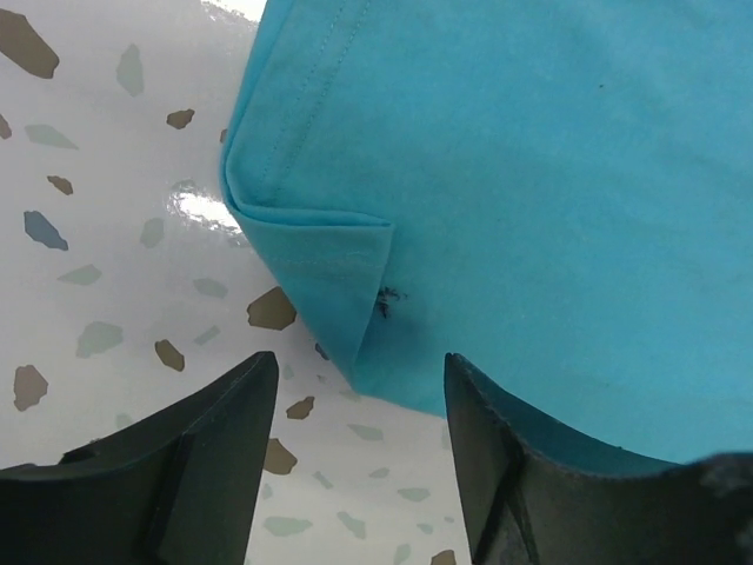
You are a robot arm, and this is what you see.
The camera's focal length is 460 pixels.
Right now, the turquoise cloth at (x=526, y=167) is 84 mm from the gripper tips.
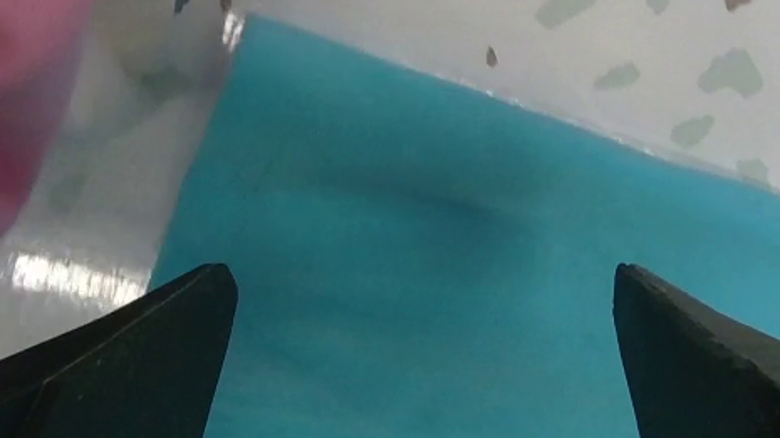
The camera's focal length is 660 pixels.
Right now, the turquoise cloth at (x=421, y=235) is 38 mm from the gripper tips.
